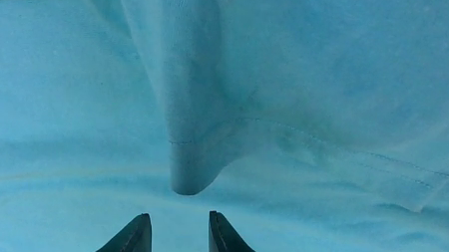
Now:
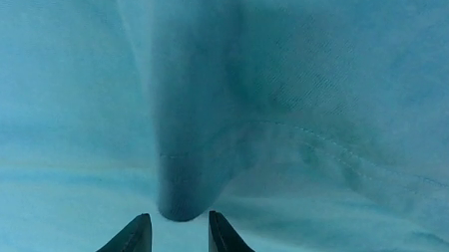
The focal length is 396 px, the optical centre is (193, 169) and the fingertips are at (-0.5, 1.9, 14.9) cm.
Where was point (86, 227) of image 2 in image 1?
[103, 226]
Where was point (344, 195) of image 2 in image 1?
[317, 177]
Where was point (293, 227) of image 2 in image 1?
[281, 209]
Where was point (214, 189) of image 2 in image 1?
[212, 171]
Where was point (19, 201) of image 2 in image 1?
[43, 209]
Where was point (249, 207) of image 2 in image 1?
[242, 194]
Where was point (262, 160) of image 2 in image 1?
[248, 150]
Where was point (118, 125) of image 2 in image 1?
[132, 133]
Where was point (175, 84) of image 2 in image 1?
[180, 91]
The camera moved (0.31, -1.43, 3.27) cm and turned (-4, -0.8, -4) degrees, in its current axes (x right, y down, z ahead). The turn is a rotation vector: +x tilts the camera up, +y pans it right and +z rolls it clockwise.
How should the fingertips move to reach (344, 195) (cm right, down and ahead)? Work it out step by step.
Match in image 1: (317, 177)
Lens distortion: small
Without the rotation = (317, 177) rotated by (4, 0.8, 4) degrees = (323, 158)
Disparity in y = 158 − 195 = -37 px
Pixels from centre = 158 − 169 = -11 px
Depth = (focal length × move down − pixels from centre × move ahead) ÷ disparity = (396 × (-1.43) − (-11) × 3.27) ÷ (-37) = (-566.28 − (-35.97)) ÷ (-37) = -530.31 ÷ (-37) = 14.3 cm
Right of the camera = (x − centre x) × depth ÷ focal length = (344 − 193) × 14.3 ÷ 396 = 5.5 cm
Down from the camera = (y − centre y) × depth ÷ focal length = (195 − 169) × 14.3 ÷ 396 = 0.9 cm
Offset = (right, down, depth) − fingertips = (5.5, 0.9, 14.3) − (-0.5, 1.9, 14.9) = (6.0, -1.0, -0.6) cm
Between the fingers? no
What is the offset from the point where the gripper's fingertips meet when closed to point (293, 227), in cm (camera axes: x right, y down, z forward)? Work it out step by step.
Match in image 1: (281, 209)
Lens distortion: small
Without the rotation = (281, 209) rotated by (4, 0.8, 4) degrees = (284, 188)
Disparity in y = 188 − 227 = -39 px
Pixels from centre = 188 − 169 = 19 px
Depth = (focal length × move down − pixels from centre × move ahead) ÷ disparity = (396 × (-1.43) − 19 × 3.27) ÷ (-39) = (-566.28 − 62.13) ÷ (-39) = -628.41 ÷ (-39) = 16.1 cm
Right of the camera = (x − centre x) × depth ÷ focal length = (293 − 193) × 16.1 ÷ 396 = 4.1 cm
Down from the camera = (y − centre y) × depth ÷ focal length = (227 − 169) × 16.1 ÷ 396 = 2.4 cm
Offset = (right, down, depth) − fingertips = (4.1, 2.4, 16.1) − (-0.5, 1.9, 14.9) = (4.6, 0.5, 1.2) cm
Between the fingers? maybe
